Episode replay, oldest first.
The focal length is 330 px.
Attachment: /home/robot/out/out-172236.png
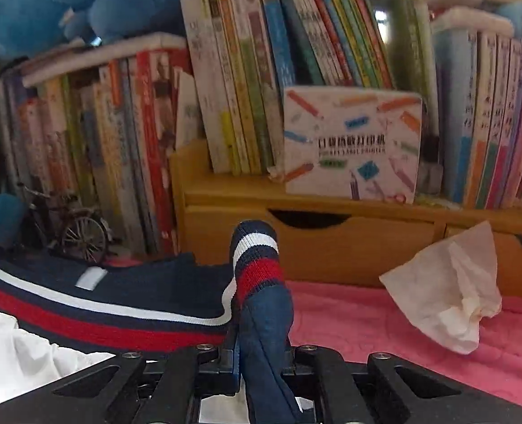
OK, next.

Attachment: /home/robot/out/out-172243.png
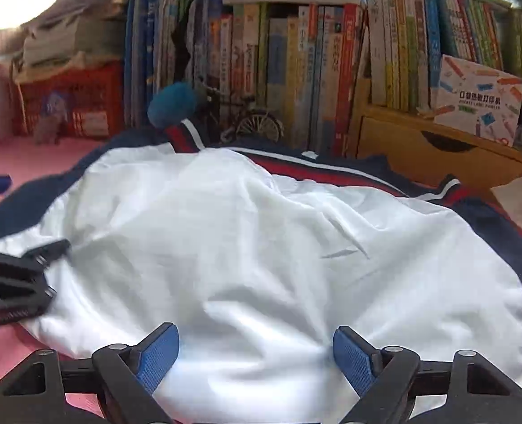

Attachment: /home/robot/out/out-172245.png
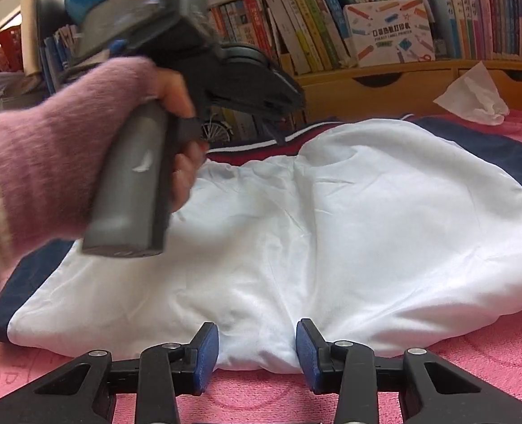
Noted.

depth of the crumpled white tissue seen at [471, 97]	38.6 cm
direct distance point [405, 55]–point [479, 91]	11.8 cm
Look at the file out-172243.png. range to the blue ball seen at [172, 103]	46.2 cm
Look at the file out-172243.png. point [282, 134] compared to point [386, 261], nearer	point [386, 261]
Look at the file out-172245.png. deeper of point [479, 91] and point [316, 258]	point [479, 91]
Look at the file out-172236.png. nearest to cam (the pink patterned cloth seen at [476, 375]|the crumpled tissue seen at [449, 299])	the pink patterned cloth
